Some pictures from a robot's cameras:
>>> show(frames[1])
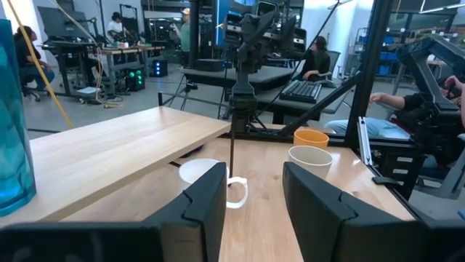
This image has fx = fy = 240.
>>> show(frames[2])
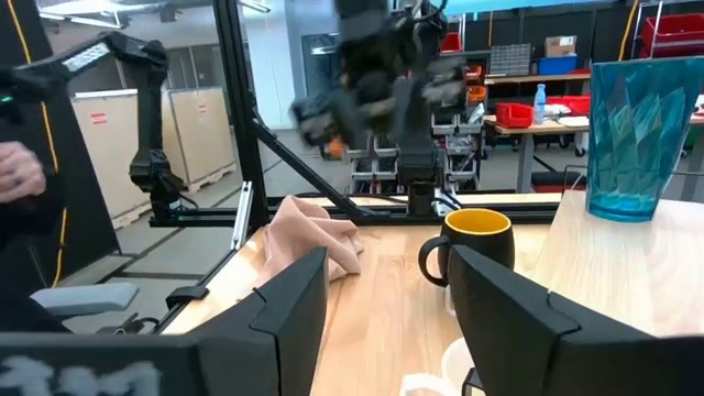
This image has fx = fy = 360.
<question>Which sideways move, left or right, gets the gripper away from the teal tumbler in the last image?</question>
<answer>left</answer>
